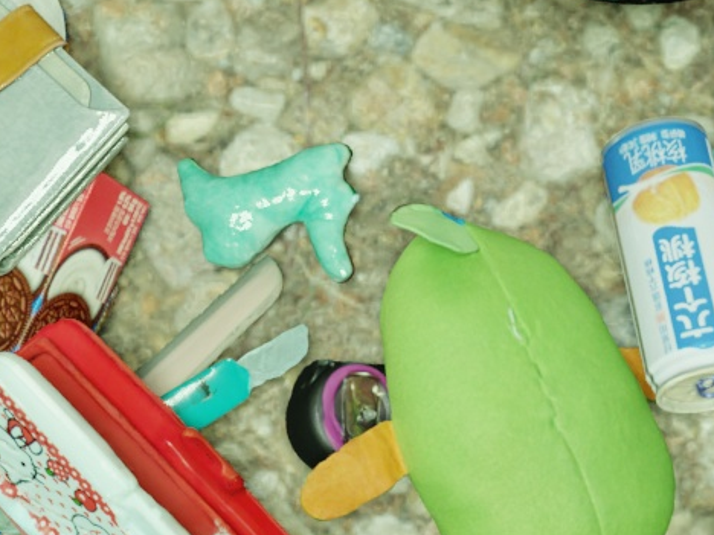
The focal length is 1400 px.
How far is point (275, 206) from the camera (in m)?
0.697
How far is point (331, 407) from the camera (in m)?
0.671
